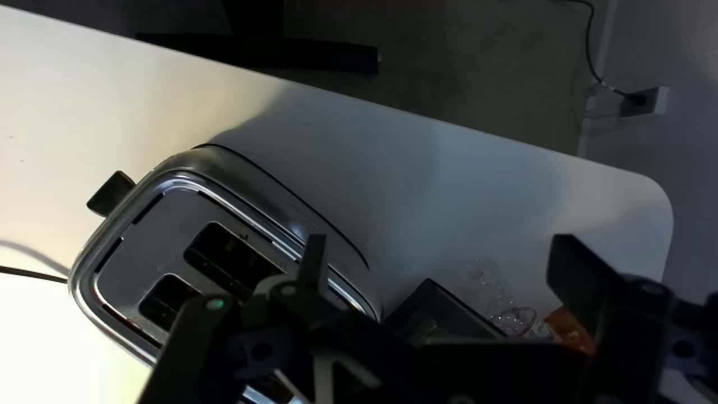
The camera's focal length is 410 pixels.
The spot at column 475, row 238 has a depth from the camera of 54.5 centimeters.
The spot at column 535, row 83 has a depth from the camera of 143.1 centimeters.
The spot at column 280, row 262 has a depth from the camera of 31.9 centimeters.
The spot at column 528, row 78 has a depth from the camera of 142.4 centimeters.
